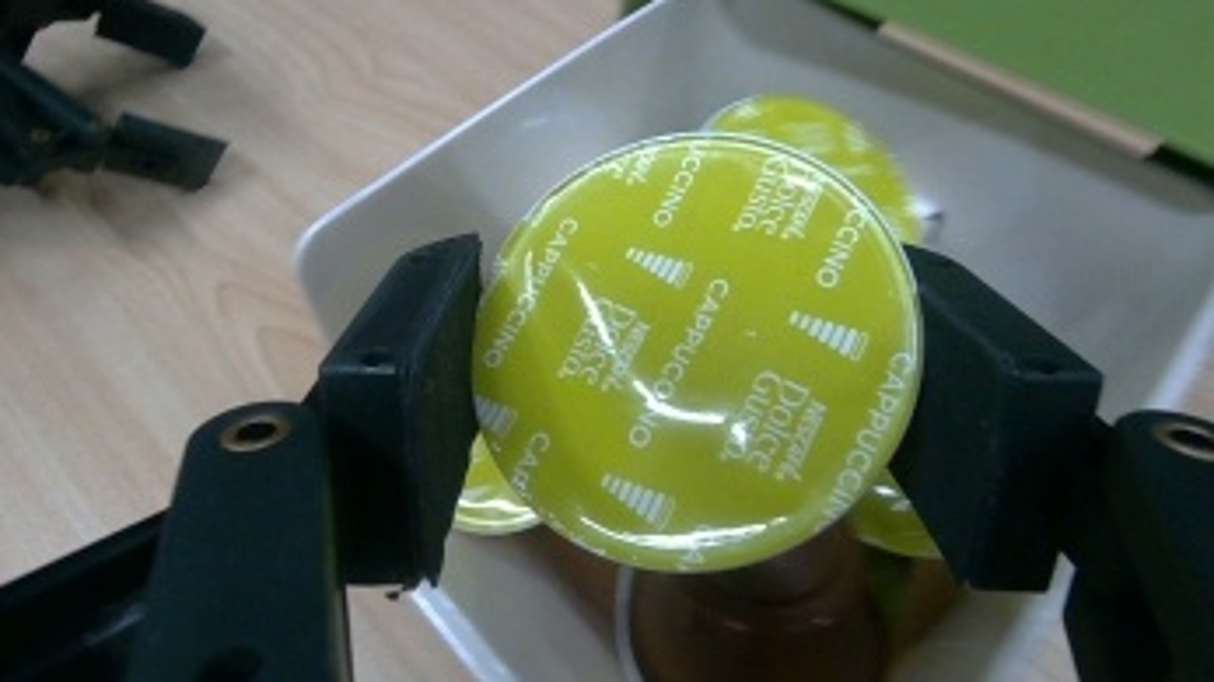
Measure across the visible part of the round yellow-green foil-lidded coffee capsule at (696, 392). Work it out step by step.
Actual span ≈ 4.8 cm
Endpoints: (696, 134), (696, 568)
Span in the image = 568 - 134 = 434 px
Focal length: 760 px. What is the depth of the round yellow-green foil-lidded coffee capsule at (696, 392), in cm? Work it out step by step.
Depth = focal length * actual span / span in the image = 760 * 4.8 / 434 = 8.4 cm
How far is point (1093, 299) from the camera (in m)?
0.173
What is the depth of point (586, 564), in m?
0.183
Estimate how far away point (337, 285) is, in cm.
16.3
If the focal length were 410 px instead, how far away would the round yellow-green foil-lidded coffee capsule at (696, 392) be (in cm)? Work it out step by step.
Depth = focal length * actual span / span in the image = 410 * 4.8 / 434 = 4.5 cm
